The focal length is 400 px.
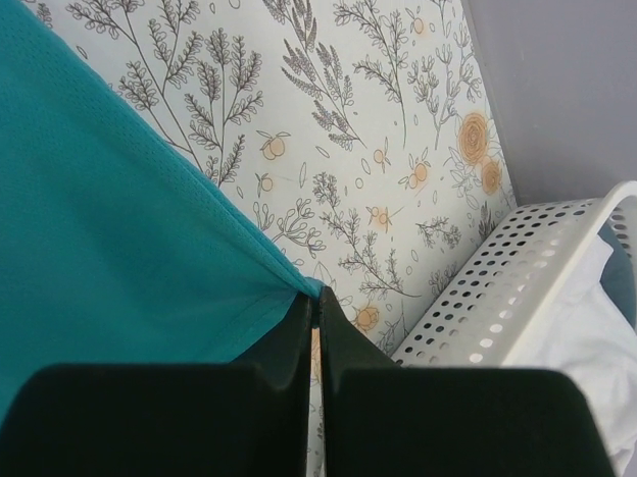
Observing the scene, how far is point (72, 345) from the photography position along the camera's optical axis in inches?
6.34

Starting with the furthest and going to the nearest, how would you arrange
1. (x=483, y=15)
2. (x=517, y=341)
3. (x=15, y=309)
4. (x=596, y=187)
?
1. (x=596, y=187)
2. (x=483, y=15)
3. (x=517, y=341)
4. (x=15, y=309)

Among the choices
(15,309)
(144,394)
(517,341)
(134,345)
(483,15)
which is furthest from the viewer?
(483,15)

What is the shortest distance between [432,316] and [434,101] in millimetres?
150

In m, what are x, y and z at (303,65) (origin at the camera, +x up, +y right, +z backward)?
(0.092, -0.008, -0.213)

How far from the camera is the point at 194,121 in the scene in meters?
0.18

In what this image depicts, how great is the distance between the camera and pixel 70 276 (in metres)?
0.15

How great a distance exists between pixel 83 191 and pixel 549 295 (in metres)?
0.24

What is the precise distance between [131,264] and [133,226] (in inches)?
0.65

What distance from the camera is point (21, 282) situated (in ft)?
0.48

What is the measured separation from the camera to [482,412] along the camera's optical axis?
0.102 ft

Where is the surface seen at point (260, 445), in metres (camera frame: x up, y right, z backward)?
(-0.022, -0.006, -0.043)

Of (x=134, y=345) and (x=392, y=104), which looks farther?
(x=392, y=104)

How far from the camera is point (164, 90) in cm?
17.4

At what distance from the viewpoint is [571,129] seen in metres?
0.32

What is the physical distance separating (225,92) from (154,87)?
3.2cm

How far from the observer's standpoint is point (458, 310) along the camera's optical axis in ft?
0.88

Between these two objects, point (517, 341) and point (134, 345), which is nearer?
point (134, 345)

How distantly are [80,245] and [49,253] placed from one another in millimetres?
11

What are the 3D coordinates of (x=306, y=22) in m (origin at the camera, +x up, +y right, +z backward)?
(0.113, -0.006, -0.210)

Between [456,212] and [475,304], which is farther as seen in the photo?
[456,212]

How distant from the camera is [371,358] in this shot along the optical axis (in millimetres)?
82

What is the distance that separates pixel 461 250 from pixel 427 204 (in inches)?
2.37
